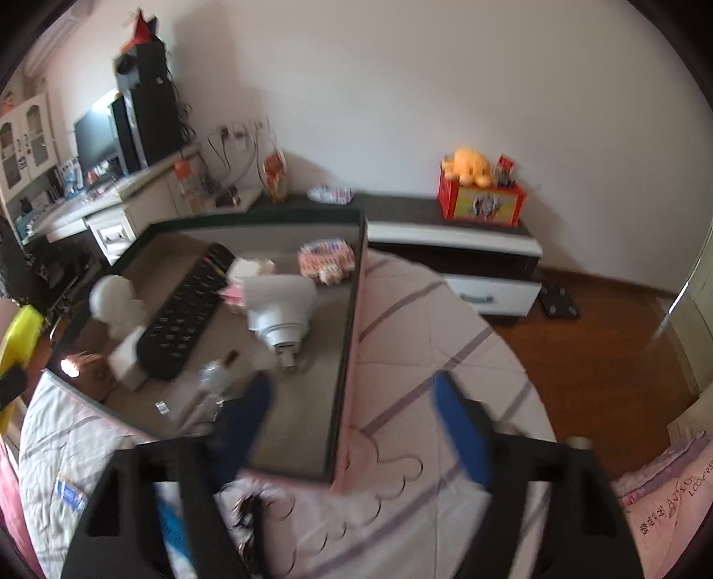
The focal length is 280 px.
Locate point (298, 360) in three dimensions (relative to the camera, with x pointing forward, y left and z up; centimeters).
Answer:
(20.2, 4.0, -4.2)

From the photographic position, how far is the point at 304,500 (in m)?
0.134

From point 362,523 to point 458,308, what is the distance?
0.191 metres

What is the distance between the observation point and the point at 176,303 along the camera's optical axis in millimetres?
204

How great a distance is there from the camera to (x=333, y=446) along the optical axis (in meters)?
0.110

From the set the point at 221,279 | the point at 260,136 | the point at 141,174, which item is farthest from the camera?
the point at 260,136

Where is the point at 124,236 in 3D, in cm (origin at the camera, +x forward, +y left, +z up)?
(74.1, 84.2, 25.6)

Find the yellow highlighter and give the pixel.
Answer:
(19, 334)

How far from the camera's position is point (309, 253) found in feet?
0.845

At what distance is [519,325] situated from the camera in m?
1.117

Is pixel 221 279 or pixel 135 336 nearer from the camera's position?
pixel 135 336

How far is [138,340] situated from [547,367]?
130.0cm

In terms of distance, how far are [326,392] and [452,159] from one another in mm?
1049

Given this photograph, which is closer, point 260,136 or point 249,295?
point 249,295

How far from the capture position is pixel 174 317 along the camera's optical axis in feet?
0.654

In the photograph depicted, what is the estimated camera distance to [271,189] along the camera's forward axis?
1.066 meters

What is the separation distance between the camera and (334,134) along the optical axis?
980mm

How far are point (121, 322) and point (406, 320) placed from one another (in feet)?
0.883

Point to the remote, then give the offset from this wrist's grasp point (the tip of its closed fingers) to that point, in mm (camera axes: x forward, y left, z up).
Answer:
(187,316), offset (79, 143, 27)
